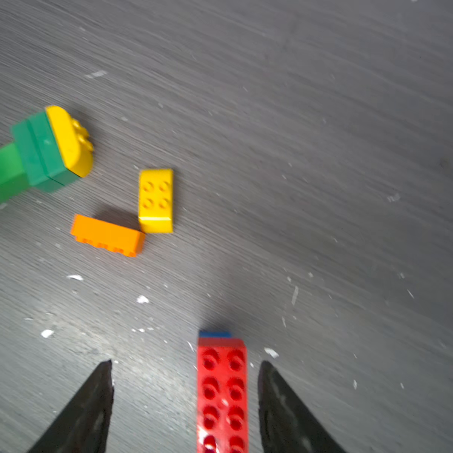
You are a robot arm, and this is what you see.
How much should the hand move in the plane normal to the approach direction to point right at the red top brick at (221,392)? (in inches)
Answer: 0.8 in right, 2.9 in down
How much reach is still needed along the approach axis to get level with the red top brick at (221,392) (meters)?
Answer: Roughly 0.040 m
